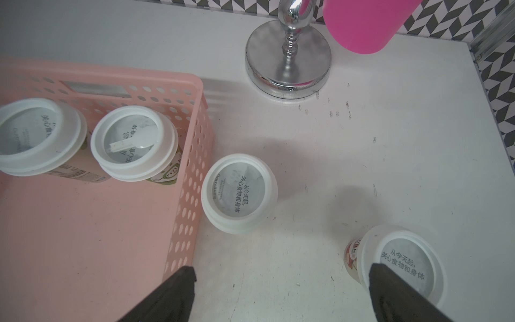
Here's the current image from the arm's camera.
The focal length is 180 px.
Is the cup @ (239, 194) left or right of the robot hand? Left, I think.
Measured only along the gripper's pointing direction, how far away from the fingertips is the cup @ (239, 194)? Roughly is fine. Approximately 8 centimetres.
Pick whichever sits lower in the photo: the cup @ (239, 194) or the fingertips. In the photo, the fingertips appear lower than the cup @ (239, 194).
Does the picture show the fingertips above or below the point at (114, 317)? The fingertips appear above the point at (114, 317) in the picture.
